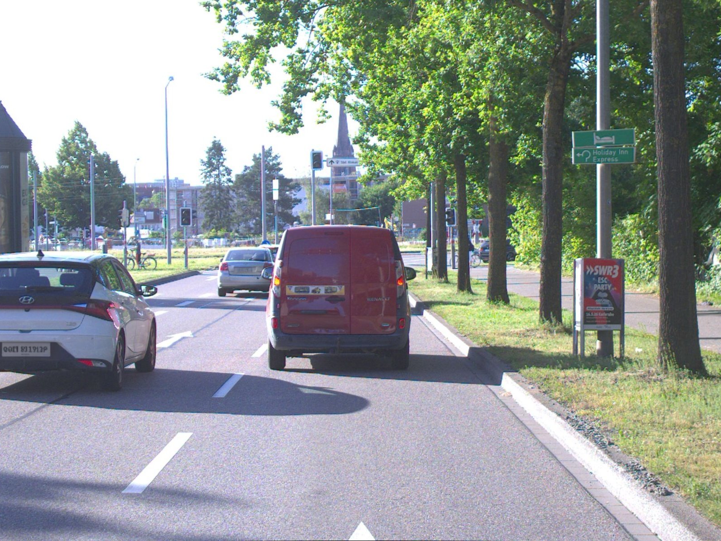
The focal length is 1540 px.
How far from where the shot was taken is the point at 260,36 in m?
31.9

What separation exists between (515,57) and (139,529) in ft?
57.3

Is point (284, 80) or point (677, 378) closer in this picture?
point (677, 378)

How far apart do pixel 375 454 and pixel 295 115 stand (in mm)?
25236

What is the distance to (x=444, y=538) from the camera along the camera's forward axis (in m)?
8.13

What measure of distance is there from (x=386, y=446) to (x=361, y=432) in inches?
33.0

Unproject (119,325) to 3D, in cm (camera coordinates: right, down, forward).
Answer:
(-238, 54, 1522)

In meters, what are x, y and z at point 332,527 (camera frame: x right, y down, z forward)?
(-0.15, 1.39, 8.43)

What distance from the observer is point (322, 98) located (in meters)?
36.1

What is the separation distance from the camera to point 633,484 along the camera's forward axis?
30.6 feet

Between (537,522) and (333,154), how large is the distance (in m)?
70.6

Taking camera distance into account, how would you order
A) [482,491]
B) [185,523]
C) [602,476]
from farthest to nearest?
[602,476] → [482,491] → [185,523]

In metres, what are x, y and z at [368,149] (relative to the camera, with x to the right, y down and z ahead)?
(0.37, -5.10, 65.86)

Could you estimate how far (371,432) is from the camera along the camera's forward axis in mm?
12614

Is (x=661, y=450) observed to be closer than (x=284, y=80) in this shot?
Yes

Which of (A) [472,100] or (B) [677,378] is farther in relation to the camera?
(A) [472,100]

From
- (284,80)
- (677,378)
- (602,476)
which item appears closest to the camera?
(602,476)

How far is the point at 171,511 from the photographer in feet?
29.4

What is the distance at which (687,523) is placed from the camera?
7.91m

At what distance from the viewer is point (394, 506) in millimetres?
9038

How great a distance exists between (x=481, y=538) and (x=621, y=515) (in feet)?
3.84

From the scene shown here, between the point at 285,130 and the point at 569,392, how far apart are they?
22.6m

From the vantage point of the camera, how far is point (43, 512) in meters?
8.83
